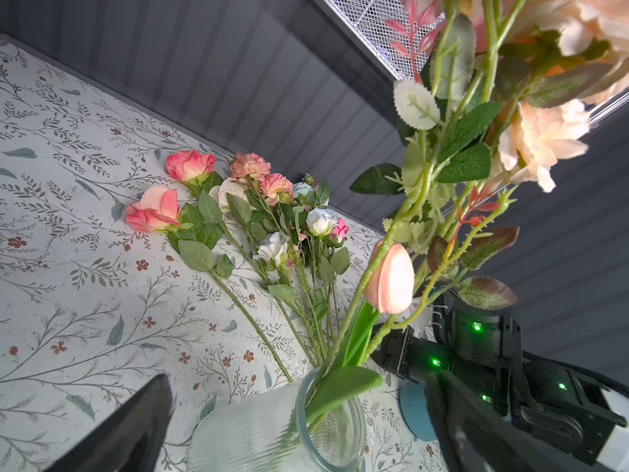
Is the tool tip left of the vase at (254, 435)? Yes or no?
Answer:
no
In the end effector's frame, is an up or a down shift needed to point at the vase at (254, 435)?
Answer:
down
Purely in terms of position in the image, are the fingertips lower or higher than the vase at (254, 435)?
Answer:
higher
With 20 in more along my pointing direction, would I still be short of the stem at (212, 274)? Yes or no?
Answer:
no
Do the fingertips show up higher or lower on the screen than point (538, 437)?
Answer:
higher
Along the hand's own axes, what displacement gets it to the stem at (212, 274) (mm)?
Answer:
136 mm left / 151 mm down / 292 mm forward
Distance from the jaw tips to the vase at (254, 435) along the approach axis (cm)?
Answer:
7.2 cm
